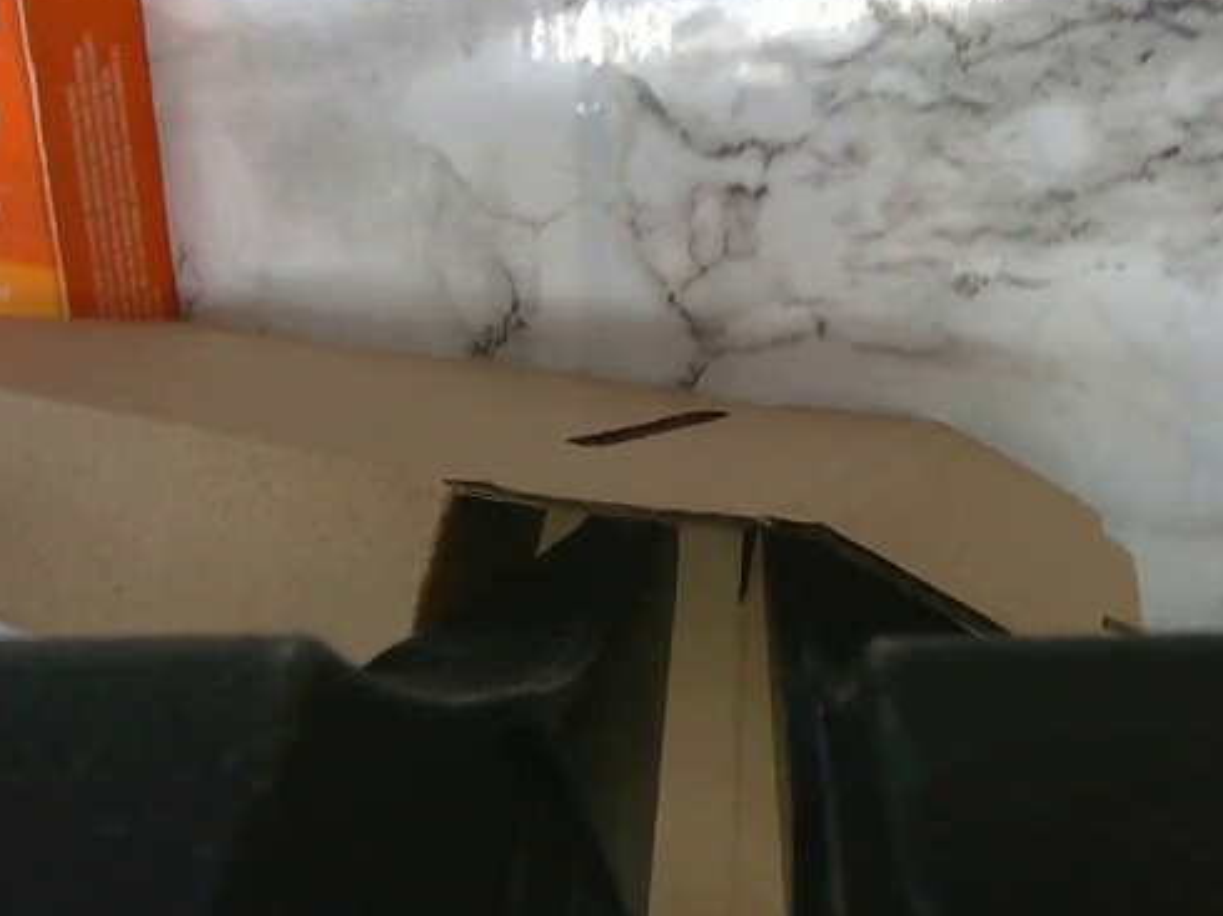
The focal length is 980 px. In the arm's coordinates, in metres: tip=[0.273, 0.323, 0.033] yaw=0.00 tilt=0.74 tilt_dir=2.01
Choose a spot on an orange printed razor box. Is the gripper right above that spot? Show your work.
Orange printed razor box: at (61, 228)
Where the gripper would land: (757, 444)
Error right in the image ≈ -0.123 m
Error up in the image ≈ 0.036 m
Image right, in the arm's axes = (cos(yaw), sin(yaw)) = (cos(0.00), sin(0.00)) = (1.000, 0.000)
Image up, in the arm's axes = (-sin(yaw), cos(yaw)) = (0.000, 1.000)
Move = error right × image right + error up × image up = -0.123 × (1.000, 0.000) + 0.036 × (0.000, 1.000) = (-0.123, 0.036) m
New position = tip + move = (0.273, 0.323) + (-0.123, 0.036) = (0.150, 0.359) m
Distance to move = √((-0.123)² + 0.036²) = 0.128 m
Lined up (within 0.02 m)? 0.128 ≥ 0.02, so no
